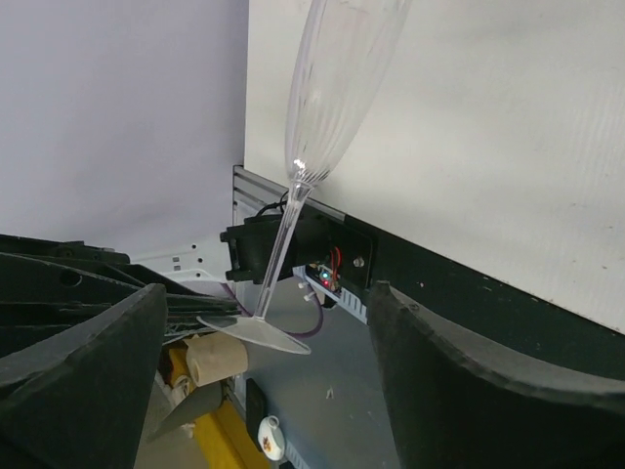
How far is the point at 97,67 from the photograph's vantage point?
0.622 metres

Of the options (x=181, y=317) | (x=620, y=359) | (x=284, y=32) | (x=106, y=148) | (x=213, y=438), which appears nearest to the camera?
(x=181, y=317)

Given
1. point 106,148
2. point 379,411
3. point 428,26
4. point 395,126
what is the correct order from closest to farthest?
1. point 428,26
2. point 395,126
3. point 379,411
4. point 106,148

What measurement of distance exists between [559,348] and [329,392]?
364mm

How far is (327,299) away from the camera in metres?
0.608

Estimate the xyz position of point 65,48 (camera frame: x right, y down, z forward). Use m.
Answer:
(-0.366, -0.277, 0.591)

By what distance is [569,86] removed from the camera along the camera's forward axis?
322mm

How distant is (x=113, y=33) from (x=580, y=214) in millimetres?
650

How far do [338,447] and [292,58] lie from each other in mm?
581

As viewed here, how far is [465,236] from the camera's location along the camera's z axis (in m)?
0.411

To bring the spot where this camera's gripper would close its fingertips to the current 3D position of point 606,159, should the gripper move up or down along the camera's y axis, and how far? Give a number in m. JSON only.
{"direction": "up", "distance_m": 0.071}

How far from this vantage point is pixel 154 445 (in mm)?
2727

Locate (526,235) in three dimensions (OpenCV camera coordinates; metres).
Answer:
(0.174, 0.001, 0.362)

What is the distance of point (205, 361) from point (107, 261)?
2.155ft

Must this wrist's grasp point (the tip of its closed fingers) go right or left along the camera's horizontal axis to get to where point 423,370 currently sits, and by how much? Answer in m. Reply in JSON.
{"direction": "right", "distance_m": 0.041}

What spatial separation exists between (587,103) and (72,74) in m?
0.647

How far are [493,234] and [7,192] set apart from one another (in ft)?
2.211

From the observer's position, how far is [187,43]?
2.241 feet

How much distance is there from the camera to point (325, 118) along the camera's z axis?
211mm

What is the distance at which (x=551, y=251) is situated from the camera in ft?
1.140

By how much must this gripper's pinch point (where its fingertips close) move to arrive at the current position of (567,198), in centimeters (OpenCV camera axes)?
(20.5, -4.6, 18.4)

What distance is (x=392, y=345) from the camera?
12.4 centimetres

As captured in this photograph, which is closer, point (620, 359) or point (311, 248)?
point (620, 359)

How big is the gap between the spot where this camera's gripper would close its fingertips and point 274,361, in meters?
0.671

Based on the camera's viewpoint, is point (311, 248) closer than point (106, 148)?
Yes

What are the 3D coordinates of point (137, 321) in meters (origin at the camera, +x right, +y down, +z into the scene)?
(-0.048, 0.024, 0.111)
